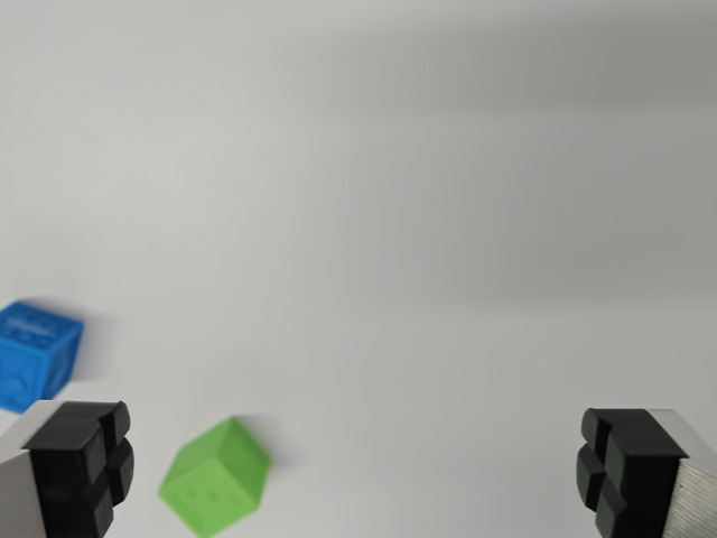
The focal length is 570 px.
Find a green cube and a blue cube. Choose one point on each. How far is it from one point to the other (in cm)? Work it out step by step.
Green cube: pixel (216, 475), depth ≈ 41.2 cm
Blue cube: pixel (36, 354), depth ≈ 38.5 cm
Offset across the image ≈ 14.6 cm
Depth offset = 41.2 - 38.5 = 2.7 cm
Straight-line distance = sqrt(offset across the image^2 + depth offset^2) = sqrt(14.6^2 + 2.7^2) = 14.8 cm
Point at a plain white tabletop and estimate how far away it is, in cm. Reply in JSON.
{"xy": [392, 224], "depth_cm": 40.9}
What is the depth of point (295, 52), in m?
0.374
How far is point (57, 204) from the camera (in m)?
0.405
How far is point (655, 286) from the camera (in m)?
0.423
